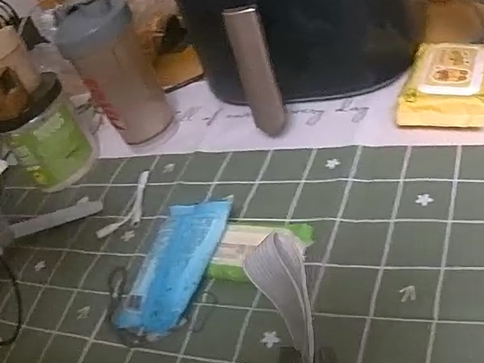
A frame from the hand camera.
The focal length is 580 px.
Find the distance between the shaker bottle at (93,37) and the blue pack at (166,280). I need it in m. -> My estimate is 0.271 metres.
